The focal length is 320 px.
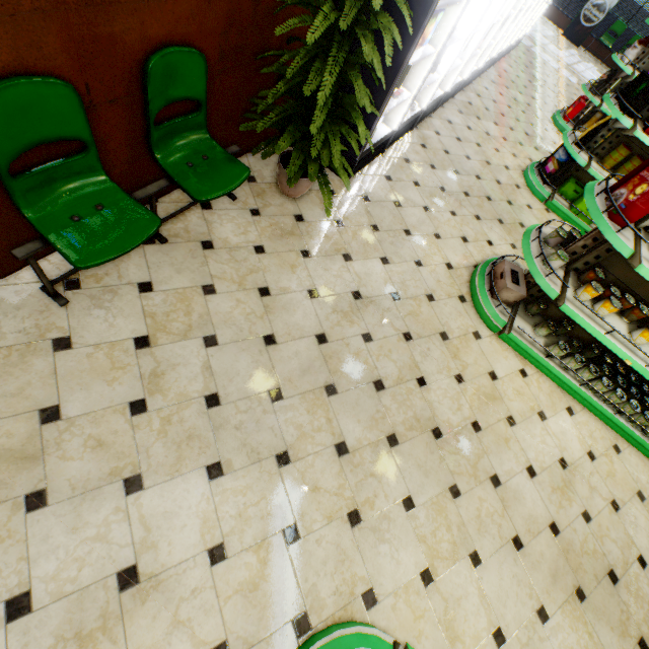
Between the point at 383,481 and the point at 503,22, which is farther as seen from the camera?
the point at 503,22

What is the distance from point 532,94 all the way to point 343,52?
28.2 ft

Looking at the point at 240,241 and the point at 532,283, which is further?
the point at 532,283

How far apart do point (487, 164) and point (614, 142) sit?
68.9 inches

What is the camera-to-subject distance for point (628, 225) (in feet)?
8.02

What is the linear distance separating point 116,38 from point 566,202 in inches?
249

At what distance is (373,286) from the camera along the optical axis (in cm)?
321

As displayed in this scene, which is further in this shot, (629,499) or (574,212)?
(574,212)

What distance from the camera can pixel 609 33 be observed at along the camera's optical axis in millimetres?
12555

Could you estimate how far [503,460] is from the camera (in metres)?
2.83

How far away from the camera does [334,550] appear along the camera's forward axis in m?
2.07

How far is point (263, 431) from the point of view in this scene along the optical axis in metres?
2.24

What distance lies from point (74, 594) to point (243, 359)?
4.88 feet

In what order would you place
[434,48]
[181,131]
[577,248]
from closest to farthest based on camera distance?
[181,131]
[577,248]
[434,48]

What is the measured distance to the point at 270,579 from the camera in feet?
6.20

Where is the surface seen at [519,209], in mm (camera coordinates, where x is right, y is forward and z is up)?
(3022, 5023, 1782)

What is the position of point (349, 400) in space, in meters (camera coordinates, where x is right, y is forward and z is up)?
(0.20, 2.57, -0.60)

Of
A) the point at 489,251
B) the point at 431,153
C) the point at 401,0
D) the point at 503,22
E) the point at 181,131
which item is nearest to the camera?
the point at 401,0

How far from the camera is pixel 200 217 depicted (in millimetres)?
2855

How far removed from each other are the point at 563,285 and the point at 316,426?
2747 millimetres

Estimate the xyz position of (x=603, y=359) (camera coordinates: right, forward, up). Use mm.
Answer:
(3030, 3520, -379)

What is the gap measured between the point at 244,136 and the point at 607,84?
26.7 ft

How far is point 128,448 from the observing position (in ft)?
6.33
